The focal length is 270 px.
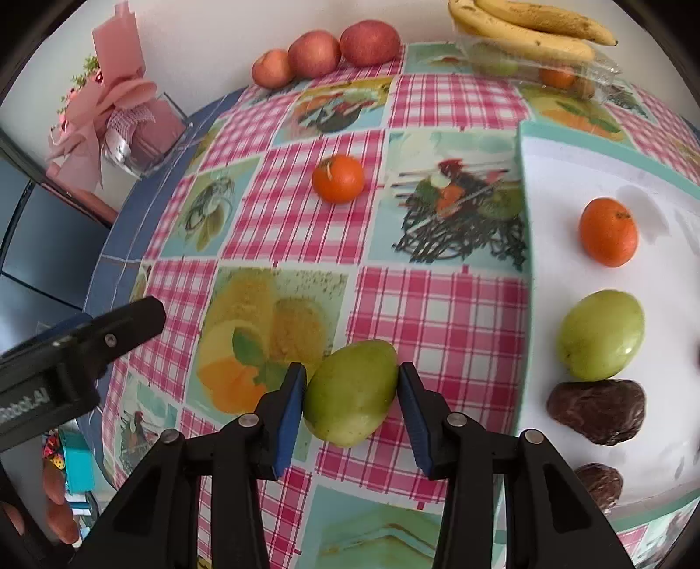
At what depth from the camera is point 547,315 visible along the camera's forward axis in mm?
110

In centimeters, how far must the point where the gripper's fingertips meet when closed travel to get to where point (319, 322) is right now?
4.0

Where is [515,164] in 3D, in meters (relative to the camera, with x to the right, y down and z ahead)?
(0.115, -0.095, 0.142)

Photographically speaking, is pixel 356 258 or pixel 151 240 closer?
pixel 356 258

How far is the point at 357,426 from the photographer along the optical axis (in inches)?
3.79

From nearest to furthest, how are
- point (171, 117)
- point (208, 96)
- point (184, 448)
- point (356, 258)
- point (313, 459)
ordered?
point (184, 448) → point (313, 459) → point (356, 258) → point (171, 117) → point (208, 96)

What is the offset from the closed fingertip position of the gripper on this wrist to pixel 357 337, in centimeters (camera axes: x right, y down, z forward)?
(0.3, -1.6, 1.6)

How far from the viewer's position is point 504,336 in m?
0.119

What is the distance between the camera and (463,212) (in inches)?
5.78

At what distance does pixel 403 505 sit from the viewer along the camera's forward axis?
0.107m

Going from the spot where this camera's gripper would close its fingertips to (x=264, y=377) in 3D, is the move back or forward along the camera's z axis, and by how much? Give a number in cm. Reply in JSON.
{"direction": "forward", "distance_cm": 2.8}

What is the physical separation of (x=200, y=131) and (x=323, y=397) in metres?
0.488

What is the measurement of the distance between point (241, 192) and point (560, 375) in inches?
10.98

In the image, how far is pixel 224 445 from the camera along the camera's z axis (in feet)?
0.204

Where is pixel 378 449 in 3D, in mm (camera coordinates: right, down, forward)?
(15, 76, 122)

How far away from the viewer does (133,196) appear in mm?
387

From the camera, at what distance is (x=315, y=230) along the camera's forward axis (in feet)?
0.586

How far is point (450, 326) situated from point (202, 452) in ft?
0.400

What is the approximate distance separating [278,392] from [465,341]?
0.300 feet

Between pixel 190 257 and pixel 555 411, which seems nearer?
pixel 555 411

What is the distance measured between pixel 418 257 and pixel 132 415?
0.304 meters

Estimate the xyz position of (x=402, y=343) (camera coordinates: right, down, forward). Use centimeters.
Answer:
(2.8, 2.2, 13.6)

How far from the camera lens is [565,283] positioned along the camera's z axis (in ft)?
0.359

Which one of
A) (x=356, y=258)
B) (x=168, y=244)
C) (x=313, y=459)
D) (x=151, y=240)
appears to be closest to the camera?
(x=313, y=459)

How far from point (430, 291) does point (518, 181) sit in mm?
101

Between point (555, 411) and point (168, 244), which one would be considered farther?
point (168, 244)

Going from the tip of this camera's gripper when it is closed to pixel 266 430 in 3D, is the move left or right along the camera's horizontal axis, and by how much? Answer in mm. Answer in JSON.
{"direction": "left", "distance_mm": 26}
